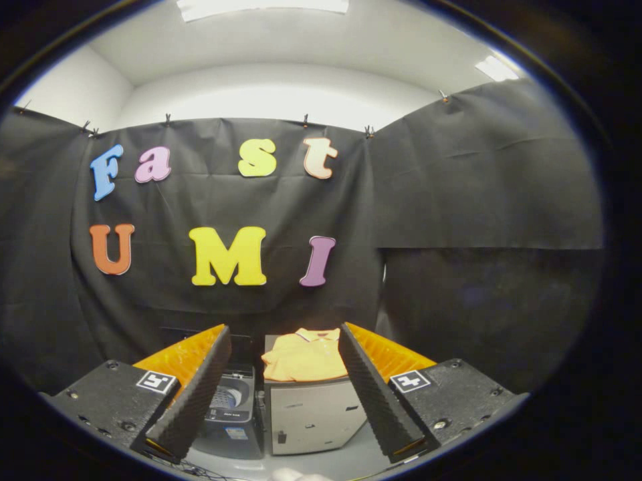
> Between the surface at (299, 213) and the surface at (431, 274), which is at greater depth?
surface at (299, 213)
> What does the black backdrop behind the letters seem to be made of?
Fabric
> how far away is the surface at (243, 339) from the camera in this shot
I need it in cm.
65.1
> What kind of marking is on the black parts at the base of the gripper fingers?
Each has a small black-and-white square marker, like a printed code tag.
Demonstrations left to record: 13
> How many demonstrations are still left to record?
There are 13 demonstrations left to record.
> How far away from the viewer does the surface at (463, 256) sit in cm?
68.7
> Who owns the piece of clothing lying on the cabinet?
I can't tell from the photo who owns it.
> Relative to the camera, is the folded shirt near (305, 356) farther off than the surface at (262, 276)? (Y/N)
N
